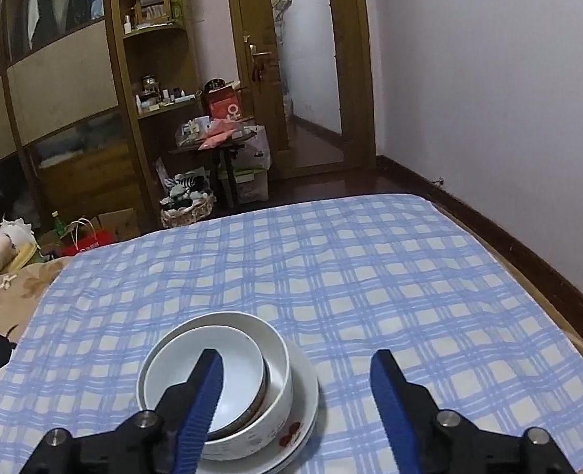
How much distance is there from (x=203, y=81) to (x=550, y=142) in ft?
6.309

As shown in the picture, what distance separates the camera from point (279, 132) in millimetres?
2157

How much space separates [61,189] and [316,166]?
67.83 inches

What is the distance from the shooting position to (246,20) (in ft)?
5.752

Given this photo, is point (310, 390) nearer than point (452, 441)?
No

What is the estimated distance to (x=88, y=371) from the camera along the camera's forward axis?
360 millimetres

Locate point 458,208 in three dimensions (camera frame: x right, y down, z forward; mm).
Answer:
(880, -168, 1540)

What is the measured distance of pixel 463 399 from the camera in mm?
265

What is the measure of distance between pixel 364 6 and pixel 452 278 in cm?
220.4

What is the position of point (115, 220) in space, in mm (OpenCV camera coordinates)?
(-853, -100, 1399)

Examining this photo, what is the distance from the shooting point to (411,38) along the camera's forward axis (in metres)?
1.561

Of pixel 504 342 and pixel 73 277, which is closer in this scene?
pixel 504 342

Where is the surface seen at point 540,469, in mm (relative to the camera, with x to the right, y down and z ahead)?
(58, 51, 42)

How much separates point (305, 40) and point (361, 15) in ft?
1.469

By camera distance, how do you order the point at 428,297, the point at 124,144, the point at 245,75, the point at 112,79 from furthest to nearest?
the point at 245,75
the point at 124,144
the point at 112,79
the point at 428,297

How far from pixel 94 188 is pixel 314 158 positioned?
1.541 metres

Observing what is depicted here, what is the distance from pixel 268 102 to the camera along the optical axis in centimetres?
204.4

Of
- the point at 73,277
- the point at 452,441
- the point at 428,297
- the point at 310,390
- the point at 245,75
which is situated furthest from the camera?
the point at 245,75

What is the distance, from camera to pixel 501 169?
1180mm

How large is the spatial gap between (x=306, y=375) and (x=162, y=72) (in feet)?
5.762

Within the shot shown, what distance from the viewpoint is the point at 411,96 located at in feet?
5.772

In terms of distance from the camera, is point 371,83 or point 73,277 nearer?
point 73,277

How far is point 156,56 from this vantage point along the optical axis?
4.759 ft
